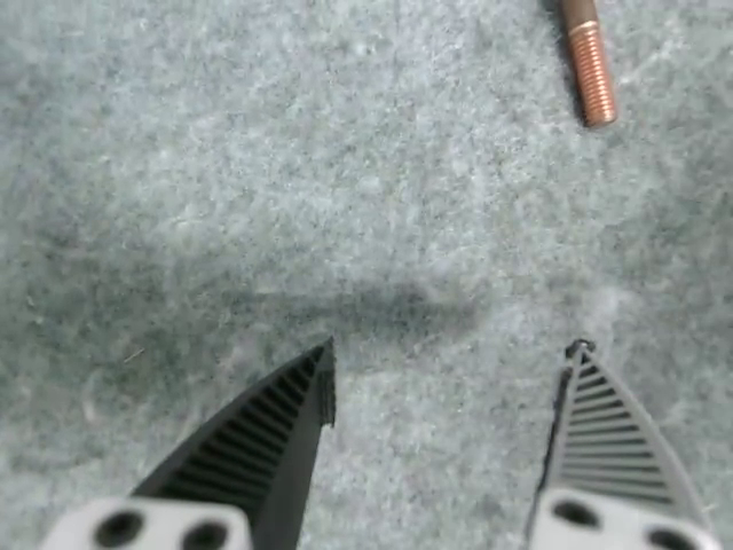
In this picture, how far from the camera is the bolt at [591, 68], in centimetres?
16
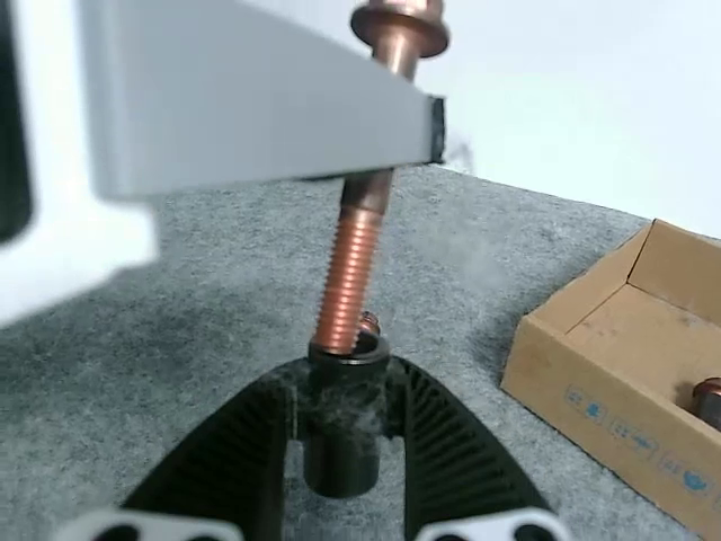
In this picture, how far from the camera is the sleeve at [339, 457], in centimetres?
11
